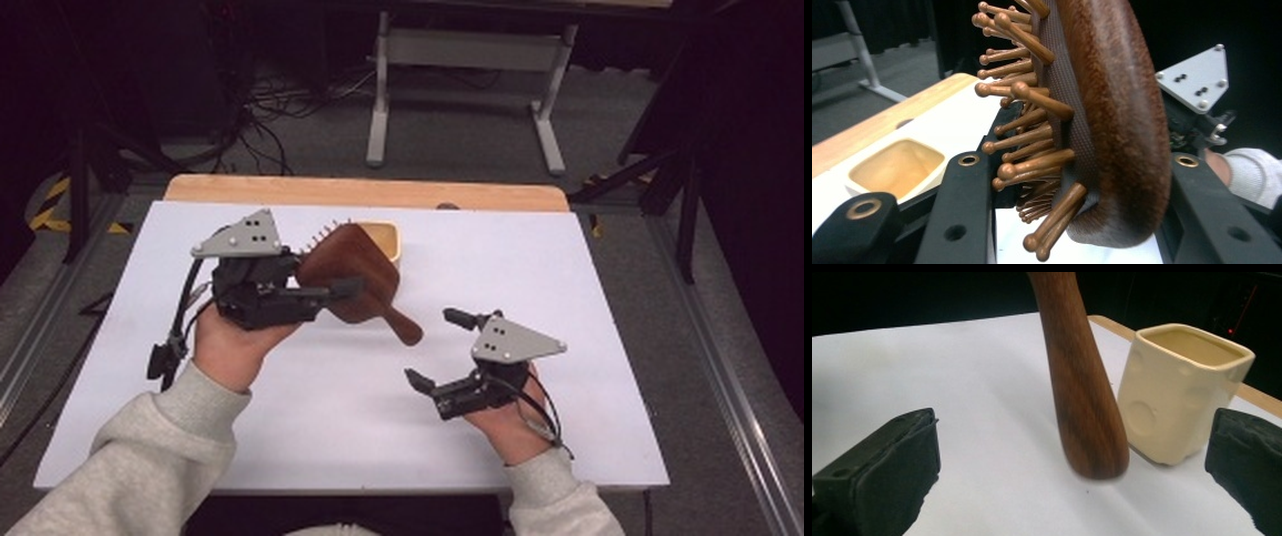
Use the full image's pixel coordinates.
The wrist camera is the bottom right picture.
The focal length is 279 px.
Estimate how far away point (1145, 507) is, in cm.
22.8
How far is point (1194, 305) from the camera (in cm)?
153.5
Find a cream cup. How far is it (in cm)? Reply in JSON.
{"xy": [1180, 393], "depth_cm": 21.7}
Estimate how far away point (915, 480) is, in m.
0.074
